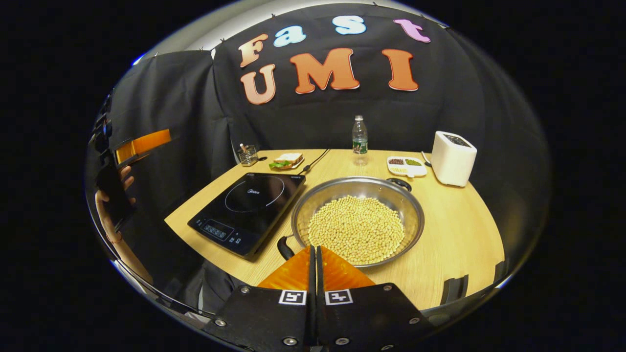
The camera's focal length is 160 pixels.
front-most of the spot at (299, 88), the spot at (292, 223): the spot at (292, 223)
the spot at (249, 137) rearward offset from the spot at (358, 87): 0.40m
true distance the spot at (292, 223) to the spot at (268, 106): 0.89m
depth to the spot at (268, 106): 0.88m
